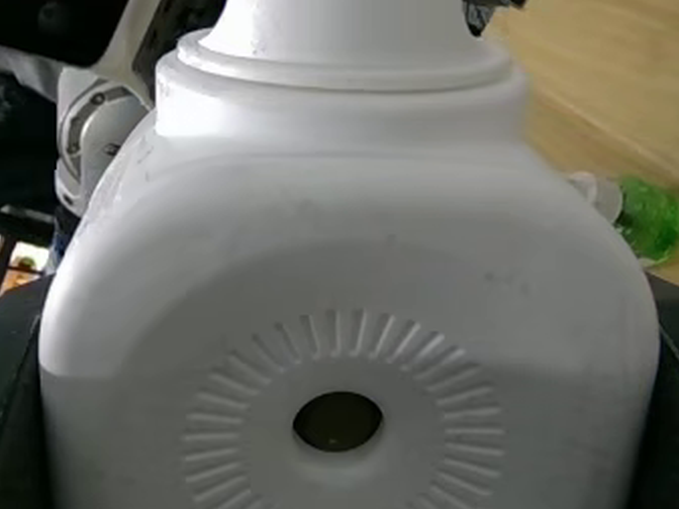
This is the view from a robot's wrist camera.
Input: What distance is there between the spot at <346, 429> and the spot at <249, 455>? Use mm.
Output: 9
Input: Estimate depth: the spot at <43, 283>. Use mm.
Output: 84
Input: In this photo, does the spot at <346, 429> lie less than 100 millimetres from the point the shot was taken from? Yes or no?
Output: Yes
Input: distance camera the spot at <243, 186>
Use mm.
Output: 64
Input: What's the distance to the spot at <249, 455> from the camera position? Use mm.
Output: 73
